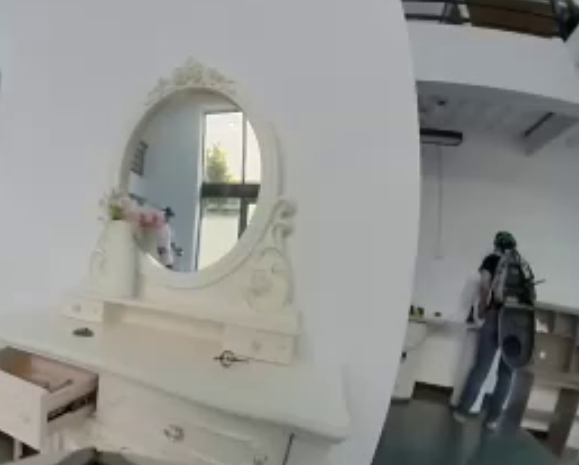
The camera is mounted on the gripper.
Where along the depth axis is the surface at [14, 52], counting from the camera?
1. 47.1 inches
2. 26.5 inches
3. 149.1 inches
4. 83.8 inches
1

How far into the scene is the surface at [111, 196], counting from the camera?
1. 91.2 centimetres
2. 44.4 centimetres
1

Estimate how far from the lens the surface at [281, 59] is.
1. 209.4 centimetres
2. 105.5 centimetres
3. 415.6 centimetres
2

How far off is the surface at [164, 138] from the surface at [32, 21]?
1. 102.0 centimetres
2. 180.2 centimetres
1

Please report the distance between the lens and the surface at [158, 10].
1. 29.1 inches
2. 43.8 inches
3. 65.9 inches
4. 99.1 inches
2

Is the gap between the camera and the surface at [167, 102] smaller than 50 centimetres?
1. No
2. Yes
1

